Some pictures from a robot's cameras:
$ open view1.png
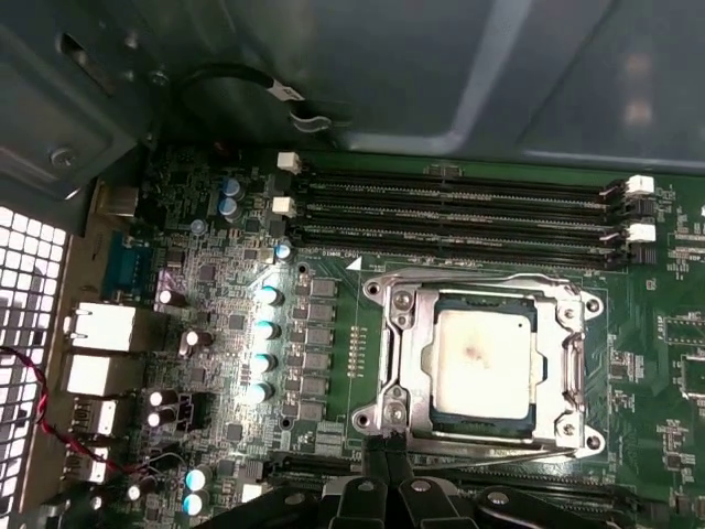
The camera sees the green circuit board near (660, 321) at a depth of 184 mm.
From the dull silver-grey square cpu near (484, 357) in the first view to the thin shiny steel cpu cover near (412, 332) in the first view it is 30 mm.
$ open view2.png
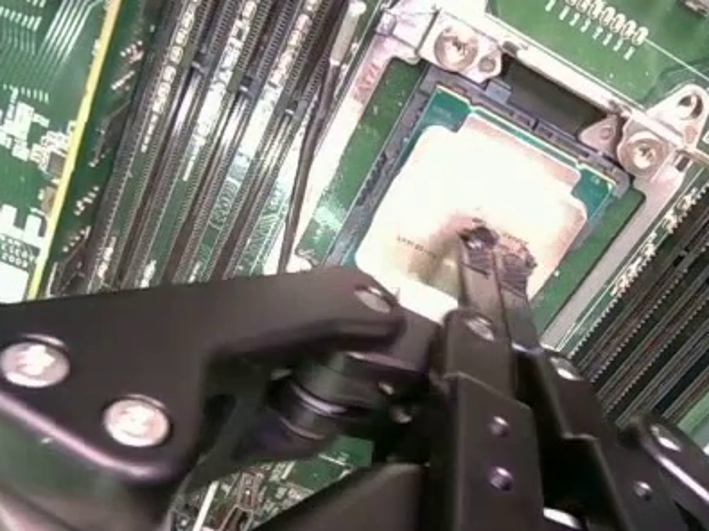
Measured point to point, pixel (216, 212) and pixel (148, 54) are 37 mm apart.
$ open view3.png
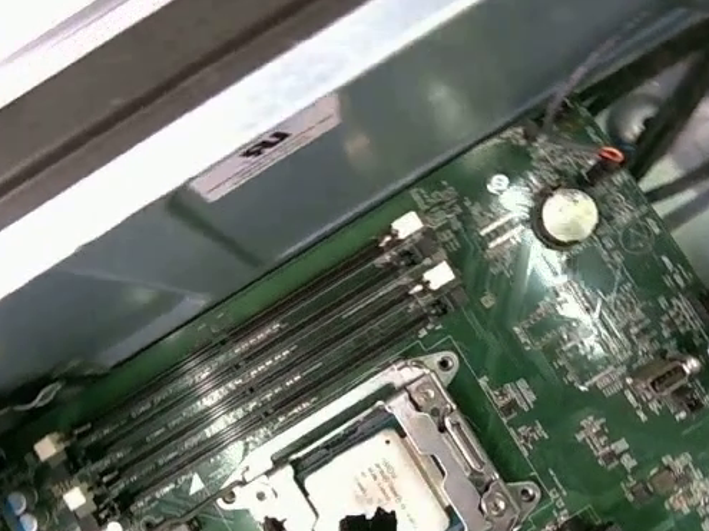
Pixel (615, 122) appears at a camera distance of 236 mm.
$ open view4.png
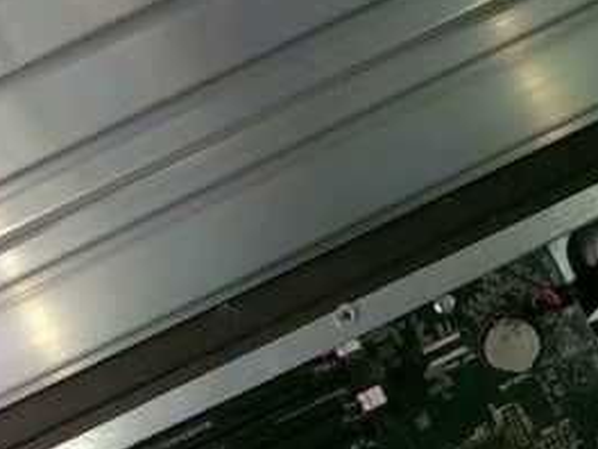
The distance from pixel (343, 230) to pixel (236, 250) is 44 mm.
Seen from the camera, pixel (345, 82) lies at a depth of 375 mm.
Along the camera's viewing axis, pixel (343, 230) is 370 mm out.
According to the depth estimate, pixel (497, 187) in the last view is 187 mm from the camera.
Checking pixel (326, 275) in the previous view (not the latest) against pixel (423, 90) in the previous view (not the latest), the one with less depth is pixel (423, 90) in the previous view (not the latest).
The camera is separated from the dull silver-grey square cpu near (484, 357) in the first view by 177 mm.
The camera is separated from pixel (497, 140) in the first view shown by 184 mm.
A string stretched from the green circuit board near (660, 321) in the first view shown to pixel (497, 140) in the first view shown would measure 104 mm.
